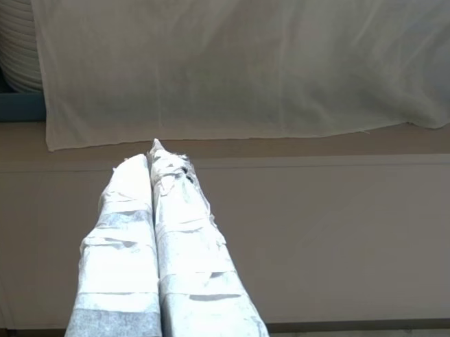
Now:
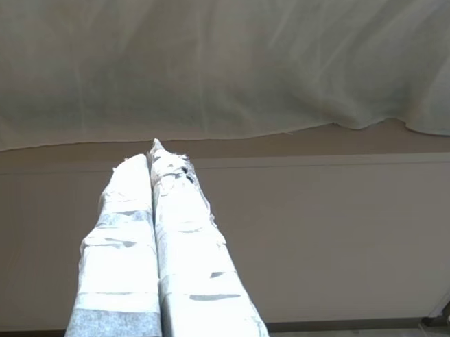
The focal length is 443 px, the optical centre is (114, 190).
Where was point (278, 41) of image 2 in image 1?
[362, 40]
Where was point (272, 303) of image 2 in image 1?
[327, 301]
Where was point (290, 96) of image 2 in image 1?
[368, 95]
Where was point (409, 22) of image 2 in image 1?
out of view
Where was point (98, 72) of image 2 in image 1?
[178, 70]
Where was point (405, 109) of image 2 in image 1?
out of view
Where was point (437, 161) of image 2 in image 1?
out of view
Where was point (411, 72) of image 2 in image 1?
out of view
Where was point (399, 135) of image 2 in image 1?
out of view
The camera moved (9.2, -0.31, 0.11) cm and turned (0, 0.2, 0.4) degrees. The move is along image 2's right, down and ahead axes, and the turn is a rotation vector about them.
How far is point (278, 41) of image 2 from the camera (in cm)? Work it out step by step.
Match in image 1: (362, 40)
Lens distortion: small
With the camera's turn undone = (362, 40) rotated by (0, -0.2, -0.4) degrees = (359, 39)
Shift in x = 359 - 278 = 81 px
Pixels from centre = 359 - 114 = 245 px
Depth = (focal length * move right - pixels from centre * move ahead) / shift = (443 * 9.2 - 245 * 0.11) / 81 = (4075.6 - 26.95) / 81 = 4048.65 / 81 = 50.0 cm
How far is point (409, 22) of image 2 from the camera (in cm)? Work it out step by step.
Match in image 1: out of view, so can't triangulate
Estimated depth ~ 49.2 cm
